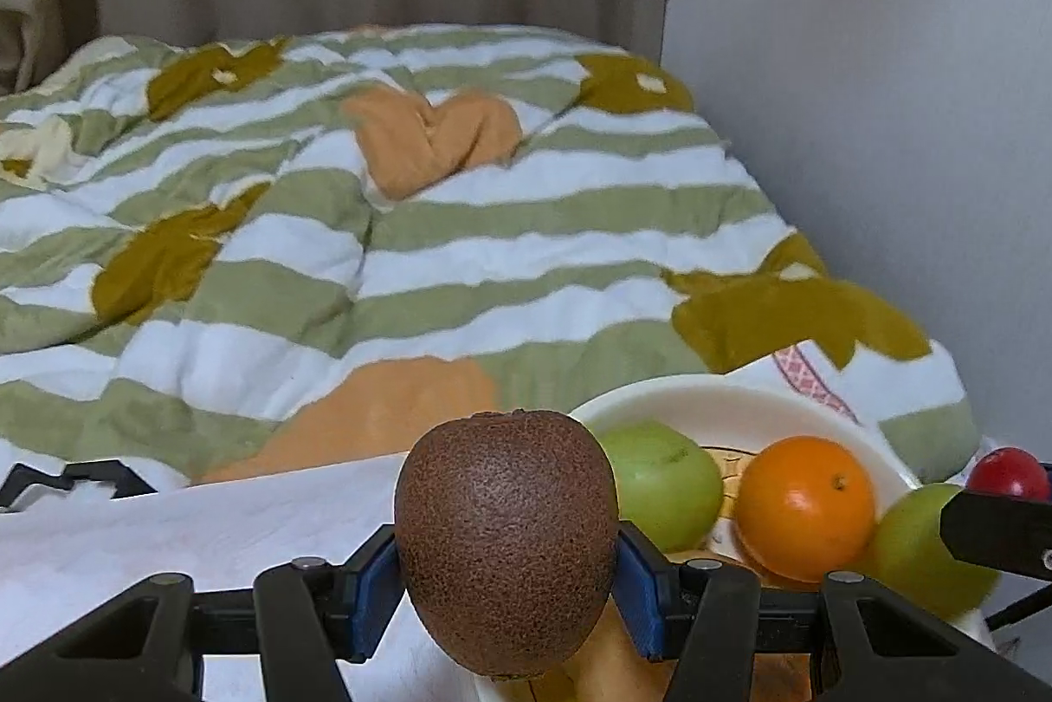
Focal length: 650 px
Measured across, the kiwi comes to 4.6 cm.
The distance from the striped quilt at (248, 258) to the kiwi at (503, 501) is 48.4 cm.
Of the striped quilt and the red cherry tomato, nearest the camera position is the red cherry tomato.
